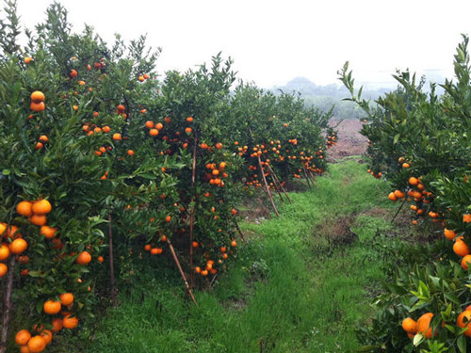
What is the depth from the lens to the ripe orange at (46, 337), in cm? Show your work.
Edges: (42, 330), (50, 343)
Real size across the view ≈ 9.7 cm
Size in the image = √((50 − 42)² + (343 − 330)²) = 15 px
Focal length ≈ 330 px
Depth = focal length × real size ÷ size in the image = 330 × 9.7 ÷ 15 = 213.4 cm
